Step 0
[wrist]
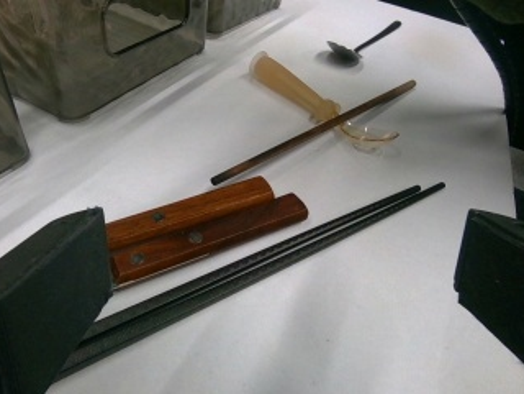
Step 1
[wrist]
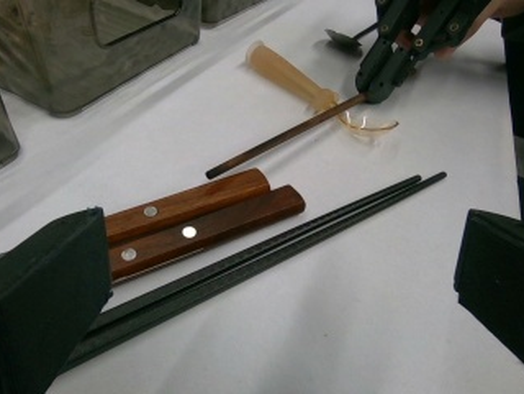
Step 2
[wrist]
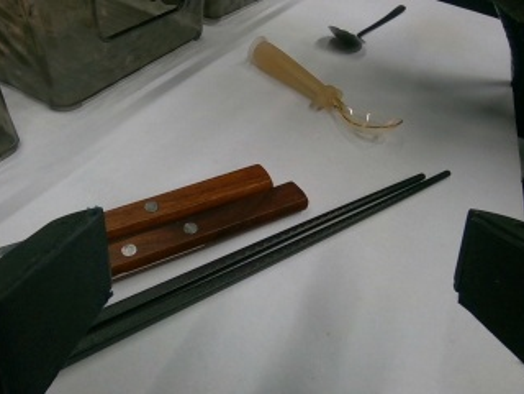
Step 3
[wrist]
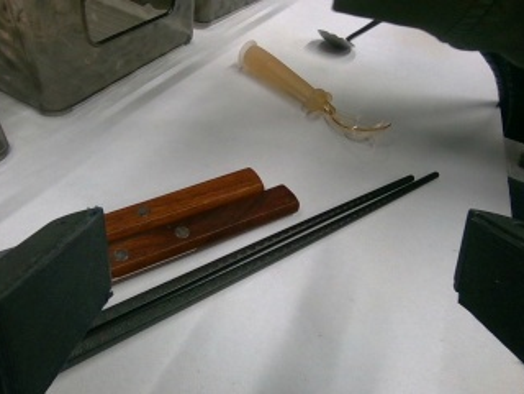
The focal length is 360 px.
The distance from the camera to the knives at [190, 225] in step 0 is 16.5 cm.
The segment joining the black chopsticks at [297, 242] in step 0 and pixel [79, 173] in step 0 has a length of 11.9 cm.
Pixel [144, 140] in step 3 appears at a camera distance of 20.2 cm.
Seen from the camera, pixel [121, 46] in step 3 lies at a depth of 22.3 cm.
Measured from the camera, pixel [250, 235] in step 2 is 16.7 cm away.
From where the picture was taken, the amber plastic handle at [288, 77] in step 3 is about 26.1 cm away.
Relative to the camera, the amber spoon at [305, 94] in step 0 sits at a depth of 26.5 cm.
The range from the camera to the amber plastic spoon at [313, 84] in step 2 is 25.5 cm.
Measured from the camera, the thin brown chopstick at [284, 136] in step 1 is 21.8 cm away.
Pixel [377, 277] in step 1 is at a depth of 16.7 cm.
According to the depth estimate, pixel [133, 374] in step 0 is 12.4 cm from the camera.
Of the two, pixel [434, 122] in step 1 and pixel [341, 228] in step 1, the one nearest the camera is pixel [341, 228] in step 1.
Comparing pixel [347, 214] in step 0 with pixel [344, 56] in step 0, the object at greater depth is pixel [344, 56] in step 0.
